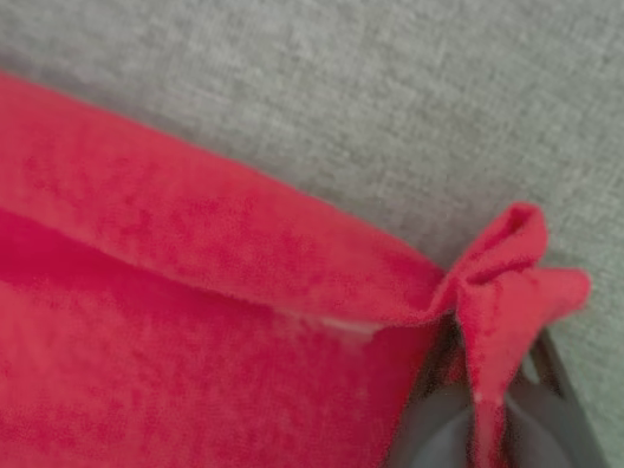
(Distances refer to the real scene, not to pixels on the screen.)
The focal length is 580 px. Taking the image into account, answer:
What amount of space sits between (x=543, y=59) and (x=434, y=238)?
0.029 metres

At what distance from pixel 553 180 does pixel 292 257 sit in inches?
1.49

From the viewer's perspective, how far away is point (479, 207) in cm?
8.0

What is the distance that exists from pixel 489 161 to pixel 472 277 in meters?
0.017

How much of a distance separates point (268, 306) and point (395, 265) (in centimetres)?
1.8

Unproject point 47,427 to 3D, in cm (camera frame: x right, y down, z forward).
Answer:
(-3.5, 2.6, 8.9)

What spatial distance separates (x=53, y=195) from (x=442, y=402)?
5.4cm

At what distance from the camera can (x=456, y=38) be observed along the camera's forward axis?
7.8 centimetres

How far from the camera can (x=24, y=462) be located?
90 millimetres

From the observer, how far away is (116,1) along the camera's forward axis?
3.18 inches

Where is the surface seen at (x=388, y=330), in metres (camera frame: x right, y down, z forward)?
(0.011, 0.014, 0.083)

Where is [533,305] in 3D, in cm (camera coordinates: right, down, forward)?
(2.9, 1.0, 7.4)

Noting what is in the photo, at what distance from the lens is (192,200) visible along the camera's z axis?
7.9 centimetres

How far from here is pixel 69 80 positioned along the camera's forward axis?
8.3cm

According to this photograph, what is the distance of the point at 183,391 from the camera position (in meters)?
0.087

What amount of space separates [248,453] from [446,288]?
37mm

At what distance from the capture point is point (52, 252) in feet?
0.278

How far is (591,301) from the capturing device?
7.9 cm
